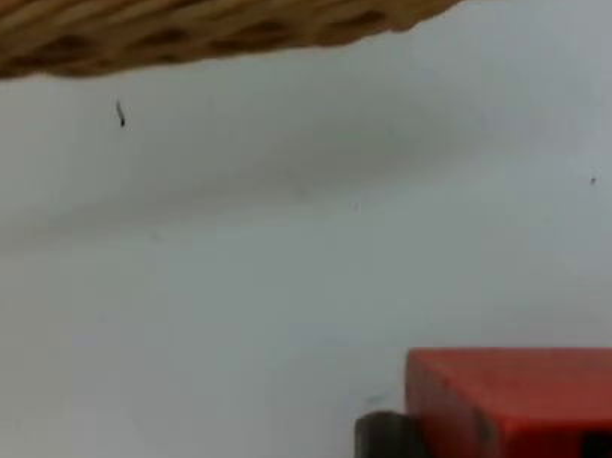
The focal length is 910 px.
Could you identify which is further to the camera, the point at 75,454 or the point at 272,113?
the point at 272,113

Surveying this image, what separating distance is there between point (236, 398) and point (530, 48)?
268 millimetres

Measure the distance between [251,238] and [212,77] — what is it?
0.299 feet

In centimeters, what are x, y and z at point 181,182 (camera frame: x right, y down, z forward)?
(-6.1, -2.3, 44.7)

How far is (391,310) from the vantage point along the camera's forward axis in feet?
1.47

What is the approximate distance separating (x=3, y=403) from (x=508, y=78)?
318 millimetres

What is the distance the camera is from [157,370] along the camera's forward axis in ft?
1.34

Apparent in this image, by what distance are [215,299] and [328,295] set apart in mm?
55

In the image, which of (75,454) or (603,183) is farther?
(603,183)

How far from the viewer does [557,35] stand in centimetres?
54.1

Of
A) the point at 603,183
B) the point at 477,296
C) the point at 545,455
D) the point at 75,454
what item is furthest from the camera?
the point at 603,183

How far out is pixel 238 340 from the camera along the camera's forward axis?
0.42 meters

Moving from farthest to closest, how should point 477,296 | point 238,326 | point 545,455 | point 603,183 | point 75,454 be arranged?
point 603,183 > point 477,296 > point 238,326 > point 75,454 > point 545,455

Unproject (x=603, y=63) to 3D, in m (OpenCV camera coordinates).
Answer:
(0.171, -0.095, 0.541)

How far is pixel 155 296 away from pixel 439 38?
0.22 metres

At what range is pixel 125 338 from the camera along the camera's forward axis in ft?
1.35

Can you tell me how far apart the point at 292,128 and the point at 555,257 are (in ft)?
0.50

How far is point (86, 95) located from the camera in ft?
1.48

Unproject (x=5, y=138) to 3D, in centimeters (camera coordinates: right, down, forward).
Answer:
(-14.4, -4.3, 43.3)

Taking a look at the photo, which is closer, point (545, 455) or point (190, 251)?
point (545, 455)

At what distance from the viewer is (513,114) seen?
0.51 metres

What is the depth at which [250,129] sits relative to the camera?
1.533 ft

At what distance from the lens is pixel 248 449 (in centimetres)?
40.5
